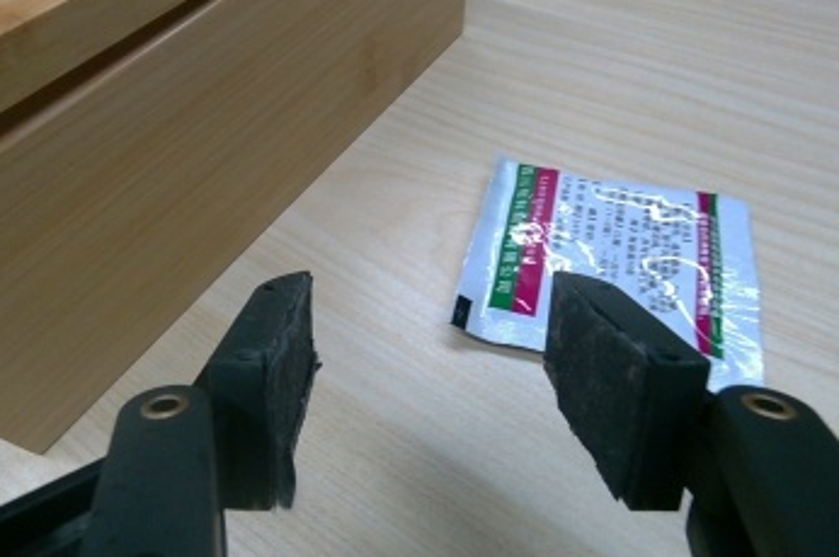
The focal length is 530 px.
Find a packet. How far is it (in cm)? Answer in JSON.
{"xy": [643, 236], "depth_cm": 16.4}
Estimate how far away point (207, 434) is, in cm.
6.1
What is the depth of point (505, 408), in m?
0.139
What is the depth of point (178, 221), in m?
0.146
